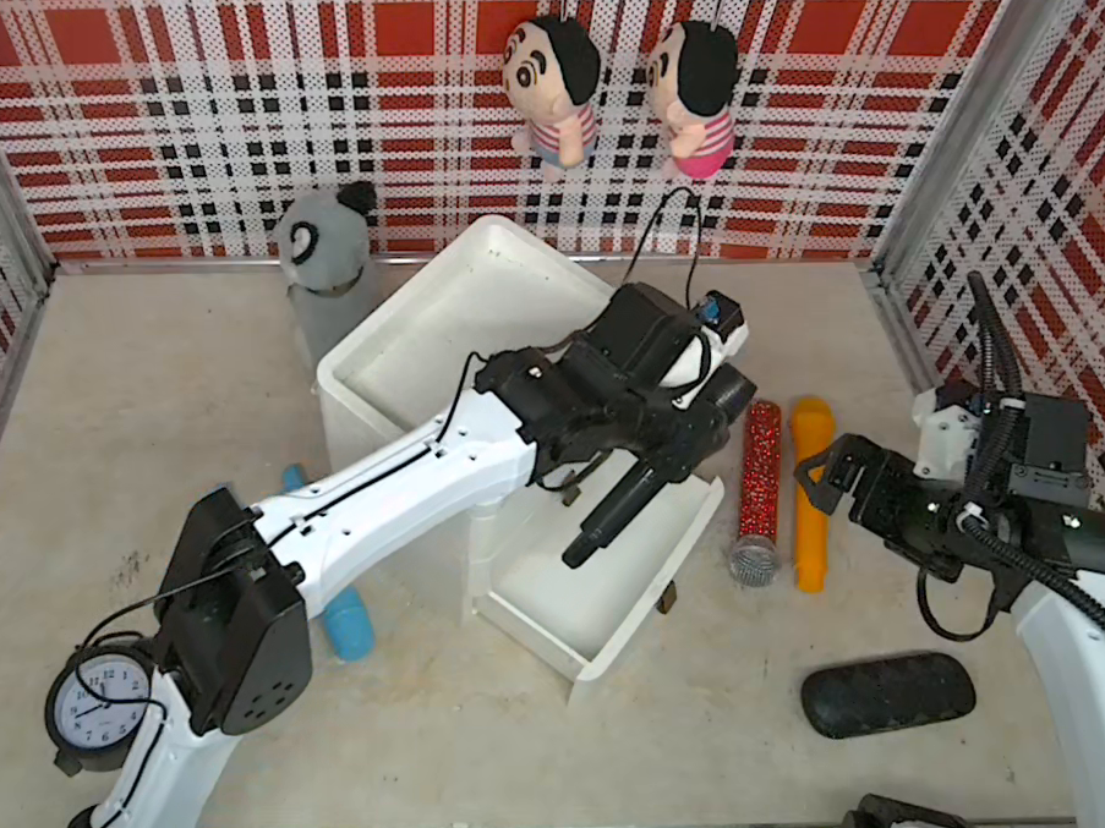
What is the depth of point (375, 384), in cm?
80.4
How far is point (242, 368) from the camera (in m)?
1.177
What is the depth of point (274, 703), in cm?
53.2
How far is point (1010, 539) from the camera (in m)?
0.545
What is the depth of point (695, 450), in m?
0.701
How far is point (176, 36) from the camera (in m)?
1.013
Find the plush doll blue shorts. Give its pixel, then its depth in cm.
(552, 65), 93.0 cm
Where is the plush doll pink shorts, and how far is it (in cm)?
(694, 71), 95.6 cm
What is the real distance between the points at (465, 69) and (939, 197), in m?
0.628
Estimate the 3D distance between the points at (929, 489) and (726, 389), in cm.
17.0
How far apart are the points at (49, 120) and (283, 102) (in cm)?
28.7
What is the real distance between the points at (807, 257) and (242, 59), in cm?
81.4
